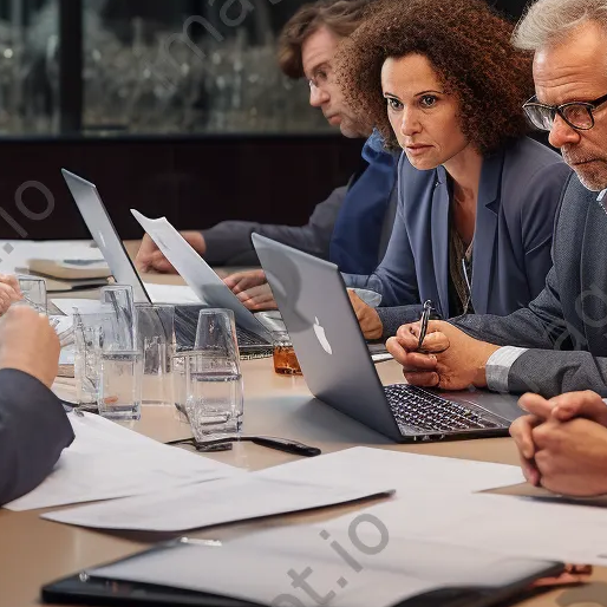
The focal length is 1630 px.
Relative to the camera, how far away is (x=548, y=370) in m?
2.35

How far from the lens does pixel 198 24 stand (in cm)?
593

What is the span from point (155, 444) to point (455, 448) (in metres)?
0.37

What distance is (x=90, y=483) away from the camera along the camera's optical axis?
185 centimetres

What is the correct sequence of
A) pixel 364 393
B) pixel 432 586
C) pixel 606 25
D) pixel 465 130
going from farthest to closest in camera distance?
1. pixel 465 130
2. pixel 606 25
3. pixel 364 393
4. pixel 432 586

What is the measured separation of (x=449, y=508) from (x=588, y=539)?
177 mm

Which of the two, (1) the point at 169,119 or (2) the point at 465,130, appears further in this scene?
(1) the point at 169,119

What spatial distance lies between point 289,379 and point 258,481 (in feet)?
2.19

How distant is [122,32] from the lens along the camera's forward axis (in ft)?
19.2

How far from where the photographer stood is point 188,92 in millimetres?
5903

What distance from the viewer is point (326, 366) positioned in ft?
7.37

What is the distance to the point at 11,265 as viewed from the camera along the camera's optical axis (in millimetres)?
3868

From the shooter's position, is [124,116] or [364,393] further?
[124,116]

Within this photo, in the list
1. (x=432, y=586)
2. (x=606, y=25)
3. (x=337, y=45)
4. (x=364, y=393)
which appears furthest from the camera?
(x=337, y=45)

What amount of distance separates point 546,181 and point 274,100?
9.72ft

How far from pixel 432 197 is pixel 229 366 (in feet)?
4.32

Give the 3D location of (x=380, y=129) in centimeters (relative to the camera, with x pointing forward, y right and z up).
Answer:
(362, 17, 39)

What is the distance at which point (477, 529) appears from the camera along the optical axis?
1.64 meters

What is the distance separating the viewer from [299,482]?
184cm

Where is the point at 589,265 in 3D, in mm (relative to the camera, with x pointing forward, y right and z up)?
(2688, 477, 63)

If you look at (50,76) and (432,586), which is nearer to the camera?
(432,586)

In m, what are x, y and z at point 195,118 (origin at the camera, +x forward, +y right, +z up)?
(5.90, -0.39, 0.67)

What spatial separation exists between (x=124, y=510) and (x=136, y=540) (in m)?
0.09
